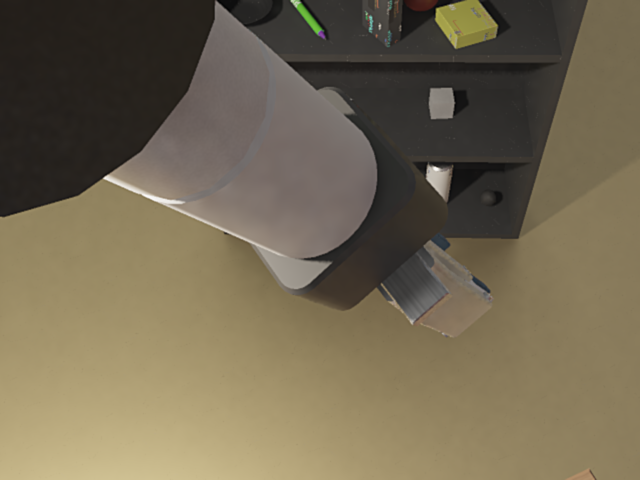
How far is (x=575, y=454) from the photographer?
1436 millimetres

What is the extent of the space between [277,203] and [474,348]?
1420mm

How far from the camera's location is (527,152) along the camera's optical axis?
1510 millimetres

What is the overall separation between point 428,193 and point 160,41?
0.445 feet

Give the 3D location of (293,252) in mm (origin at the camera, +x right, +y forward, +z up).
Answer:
(-8, 240, -4)

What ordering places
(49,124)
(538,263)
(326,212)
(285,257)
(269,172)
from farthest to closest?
(538,263) → (285,257) → (326,212) → (269,172) → (49,124)

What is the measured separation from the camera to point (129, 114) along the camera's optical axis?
0.138 meters

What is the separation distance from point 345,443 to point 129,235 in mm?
685

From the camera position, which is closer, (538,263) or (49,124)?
(49,124)

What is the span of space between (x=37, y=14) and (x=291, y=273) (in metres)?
0.149

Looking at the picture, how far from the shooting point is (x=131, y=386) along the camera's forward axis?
1.548m

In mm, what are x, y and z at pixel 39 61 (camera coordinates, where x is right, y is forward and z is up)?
(-42, 117, 27)

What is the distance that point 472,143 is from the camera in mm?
1528

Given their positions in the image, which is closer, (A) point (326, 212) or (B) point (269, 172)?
(B) point (269, 172)

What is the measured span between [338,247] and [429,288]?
42mm

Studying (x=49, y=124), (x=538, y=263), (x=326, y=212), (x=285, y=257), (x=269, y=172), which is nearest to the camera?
(x=49, y=124)

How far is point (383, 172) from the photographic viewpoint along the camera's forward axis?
0.245 m

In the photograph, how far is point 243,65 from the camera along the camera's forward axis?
0.569 ft

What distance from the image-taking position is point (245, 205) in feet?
0.649

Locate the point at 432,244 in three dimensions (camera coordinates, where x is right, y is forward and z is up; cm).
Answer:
(4.3, 30.2, -0.2)

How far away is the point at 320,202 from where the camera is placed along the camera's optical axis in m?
0.217

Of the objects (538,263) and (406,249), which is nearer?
(406,249)
